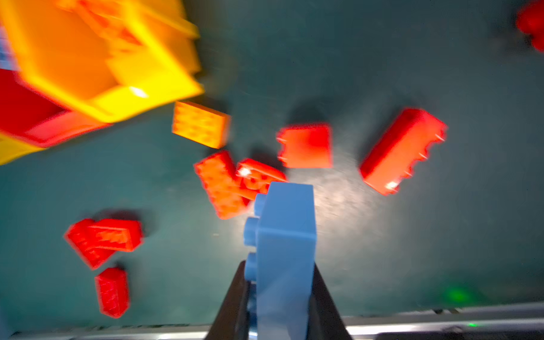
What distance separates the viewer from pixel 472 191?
0.18 m

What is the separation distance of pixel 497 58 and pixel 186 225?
0.33 metres

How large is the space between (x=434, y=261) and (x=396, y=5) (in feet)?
0.70

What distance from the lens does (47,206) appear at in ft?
1.04

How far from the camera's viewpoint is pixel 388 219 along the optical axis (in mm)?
199

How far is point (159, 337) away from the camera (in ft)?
1.09

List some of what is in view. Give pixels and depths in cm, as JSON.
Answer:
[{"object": "blue brick", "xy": [285, 226], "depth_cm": 6.6}]

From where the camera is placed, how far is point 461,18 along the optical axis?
0.474 ft

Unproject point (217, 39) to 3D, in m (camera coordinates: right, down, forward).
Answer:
(-0.053, -0.119, 0.187)

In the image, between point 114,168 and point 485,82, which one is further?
point 114,168

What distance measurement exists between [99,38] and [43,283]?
0.45 metres

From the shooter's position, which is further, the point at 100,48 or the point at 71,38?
the point at 100,48

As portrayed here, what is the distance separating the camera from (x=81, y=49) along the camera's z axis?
0.610ft

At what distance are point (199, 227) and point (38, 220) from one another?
308 millimetres

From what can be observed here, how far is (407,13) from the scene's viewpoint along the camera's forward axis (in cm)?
15.1

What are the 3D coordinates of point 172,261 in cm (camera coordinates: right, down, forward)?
(-13.8, 11.7, 28.4)

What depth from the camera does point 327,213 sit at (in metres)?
0.21

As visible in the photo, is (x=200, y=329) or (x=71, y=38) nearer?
(x=71, y=38)
